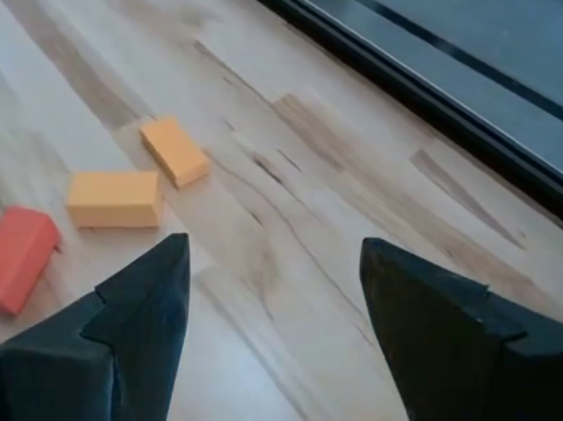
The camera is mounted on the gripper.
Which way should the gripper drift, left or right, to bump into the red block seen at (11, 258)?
left

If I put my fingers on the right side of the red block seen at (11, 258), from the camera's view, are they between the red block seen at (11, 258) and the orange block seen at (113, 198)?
yes

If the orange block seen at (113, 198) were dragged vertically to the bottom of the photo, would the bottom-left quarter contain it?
yes

